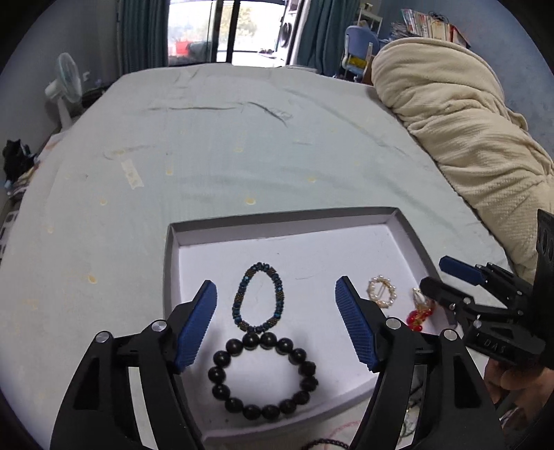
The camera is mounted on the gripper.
pixel (103, 233) camera range: 19.2 cm
camera range to pixel (283, 194): 28.3 cm
pixel (189, 248) observed depth: 20.6 cm
